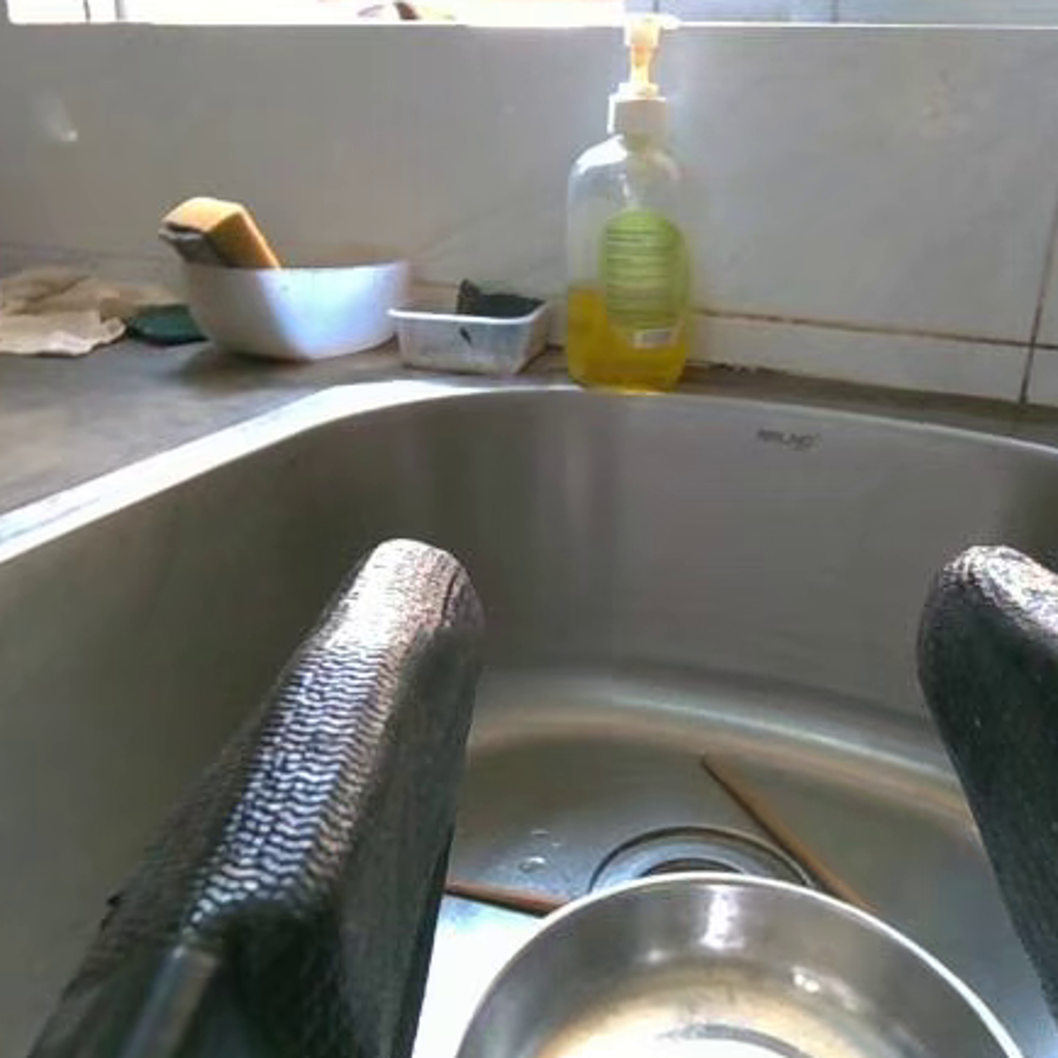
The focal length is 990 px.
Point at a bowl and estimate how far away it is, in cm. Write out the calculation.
Pixel: (734, 986)
Endpoints: (493, 983), (964, 983)
Size in the image = 964 - 493 = 471 px
Real size ≈ 15.0 cm
Depth = focal length × real size / size in the image = 990 × 15.0 / 471 = 31.5 cm
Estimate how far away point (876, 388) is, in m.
0.56
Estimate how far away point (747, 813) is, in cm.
52.3
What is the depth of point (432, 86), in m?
0.60
